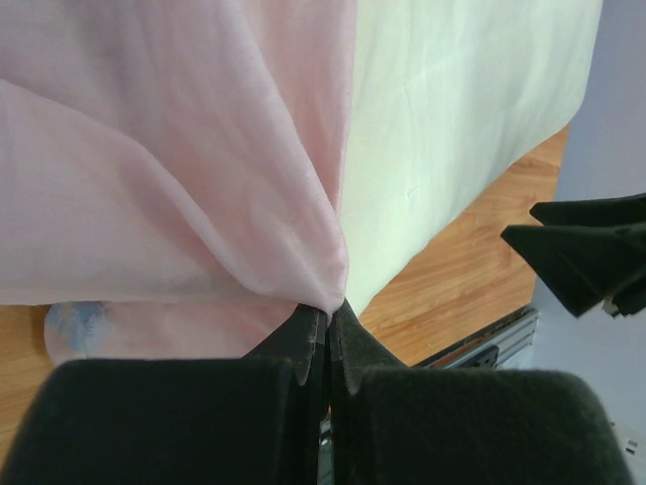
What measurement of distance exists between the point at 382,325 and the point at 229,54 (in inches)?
12.91

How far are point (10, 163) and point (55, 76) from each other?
4.0 centimetres

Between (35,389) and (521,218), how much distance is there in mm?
640

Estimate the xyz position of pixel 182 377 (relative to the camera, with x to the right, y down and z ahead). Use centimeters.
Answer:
(-1.3, 1.1, 3.4)

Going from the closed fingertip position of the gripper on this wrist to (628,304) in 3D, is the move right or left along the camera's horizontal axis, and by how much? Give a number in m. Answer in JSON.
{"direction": "right", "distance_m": 0.207}

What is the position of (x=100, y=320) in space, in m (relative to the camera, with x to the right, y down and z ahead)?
(-0.125, 0.041, 0.214)

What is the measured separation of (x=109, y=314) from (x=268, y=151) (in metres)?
0.137

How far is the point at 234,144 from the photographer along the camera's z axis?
162 millimetres

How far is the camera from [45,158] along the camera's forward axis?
0.160m

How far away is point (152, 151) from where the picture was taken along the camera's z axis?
0.172 metres

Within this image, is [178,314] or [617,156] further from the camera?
[617,156]

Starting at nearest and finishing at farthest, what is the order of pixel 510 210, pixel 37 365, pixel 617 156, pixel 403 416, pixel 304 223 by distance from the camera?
pixel 403 416 < pixel 304 223 < pixel 37 365 < pixel 510 210 < pixel 617 156

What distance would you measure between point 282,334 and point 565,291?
26.1cm

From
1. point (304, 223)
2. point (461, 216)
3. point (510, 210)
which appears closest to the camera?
point (304, 223)

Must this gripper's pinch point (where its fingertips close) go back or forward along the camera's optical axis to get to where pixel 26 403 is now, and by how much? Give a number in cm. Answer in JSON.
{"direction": "forward", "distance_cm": 5.5}

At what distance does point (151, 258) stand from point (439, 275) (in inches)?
14.88

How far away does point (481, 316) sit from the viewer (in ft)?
2.008

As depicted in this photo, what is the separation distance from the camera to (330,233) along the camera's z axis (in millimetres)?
146

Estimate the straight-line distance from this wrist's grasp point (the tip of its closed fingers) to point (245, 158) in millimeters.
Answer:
65

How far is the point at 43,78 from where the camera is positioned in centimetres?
15.9

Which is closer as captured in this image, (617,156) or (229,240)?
(229,240)

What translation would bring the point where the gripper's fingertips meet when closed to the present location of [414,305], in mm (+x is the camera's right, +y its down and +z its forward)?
(100, 51, 310)

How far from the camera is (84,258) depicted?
166 mm

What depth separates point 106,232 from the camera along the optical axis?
0.555 feet

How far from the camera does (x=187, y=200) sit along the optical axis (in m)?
0.170

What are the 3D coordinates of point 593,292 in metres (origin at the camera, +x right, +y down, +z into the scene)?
(0.183, 0.032, 0.270)
